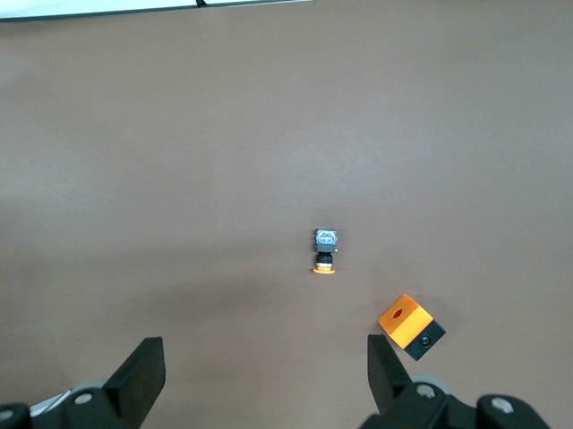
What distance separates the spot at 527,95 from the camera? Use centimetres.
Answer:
Approx. 61.5 cm
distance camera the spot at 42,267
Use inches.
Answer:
Approx. 24.7 in
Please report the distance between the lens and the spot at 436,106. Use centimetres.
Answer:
Approx. 61.6 cm
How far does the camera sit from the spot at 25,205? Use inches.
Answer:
Approx. 24.5 in
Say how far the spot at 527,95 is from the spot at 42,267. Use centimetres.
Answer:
Approx. 93.3 cm
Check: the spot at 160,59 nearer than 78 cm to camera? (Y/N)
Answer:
Y
